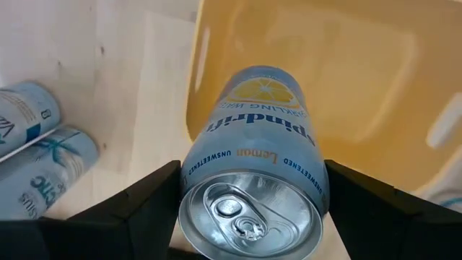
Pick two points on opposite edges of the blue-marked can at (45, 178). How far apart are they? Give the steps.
Physical size: about 5.5 cm
Edge pixels: (27, 148), (57, 198)
Size in pixels = sqrt((57 - 27)^2 + (198 - 148)^2) = 58 px
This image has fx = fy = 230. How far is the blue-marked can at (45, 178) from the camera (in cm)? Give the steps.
Depth = focal length * physical size / size in pixels = 230 * 5.5 / 58 = 21.8 cm
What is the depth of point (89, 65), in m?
0.237
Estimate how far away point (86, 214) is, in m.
0.060
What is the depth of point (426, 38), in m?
0.212
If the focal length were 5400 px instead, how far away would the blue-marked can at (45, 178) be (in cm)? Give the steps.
Depth = focal length * physical size / size in pixels = 5400 * 5.5 / 58 = 512.1 cm
